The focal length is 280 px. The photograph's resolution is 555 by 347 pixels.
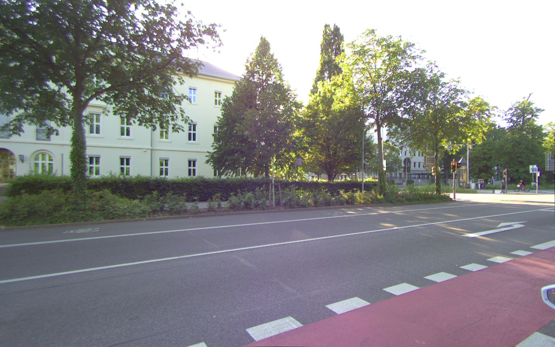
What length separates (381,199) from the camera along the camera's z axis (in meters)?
18.7

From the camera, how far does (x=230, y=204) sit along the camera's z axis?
14234 mm

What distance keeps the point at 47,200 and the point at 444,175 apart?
78.6 metres

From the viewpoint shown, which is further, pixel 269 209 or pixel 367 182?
pixel 367 182

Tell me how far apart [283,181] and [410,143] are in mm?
11865

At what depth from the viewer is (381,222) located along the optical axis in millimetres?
9594

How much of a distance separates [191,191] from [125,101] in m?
7.44

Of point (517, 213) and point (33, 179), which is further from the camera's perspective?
point (33, 179)

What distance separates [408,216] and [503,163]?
57249 mm

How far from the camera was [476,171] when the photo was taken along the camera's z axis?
5490cm

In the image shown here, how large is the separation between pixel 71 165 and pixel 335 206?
1236cm

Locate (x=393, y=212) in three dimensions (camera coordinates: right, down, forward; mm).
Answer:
(4988, 1552, 12462)

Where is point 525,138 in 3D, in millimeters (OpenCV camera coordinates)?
(44892, -6556, 52080)

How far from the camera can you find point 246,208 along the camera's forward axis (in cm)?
1371

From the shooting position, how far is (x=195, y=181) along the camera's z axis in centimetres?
1825

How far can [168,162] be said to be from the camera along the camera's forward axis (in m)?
31.7

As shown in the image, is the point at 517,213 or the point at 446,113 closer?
the point at 517,213

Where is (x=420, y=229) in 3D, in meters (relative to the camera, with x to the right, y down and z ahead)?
(3.98, 1.46, 8.07)

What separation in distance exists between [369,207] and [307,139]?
33.6 feet

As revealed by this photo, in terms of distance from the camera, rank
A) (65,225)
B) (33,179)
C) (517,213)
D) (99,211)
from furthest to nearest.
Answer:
(33,179) > (517,213) > (99,211) > (65,225)

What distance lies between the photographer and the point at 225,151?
23.5m

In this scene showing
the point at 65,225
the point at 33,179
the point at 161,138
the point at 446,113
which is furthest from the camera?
the point at 161,138

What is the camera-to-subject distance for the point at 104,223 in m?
9.61
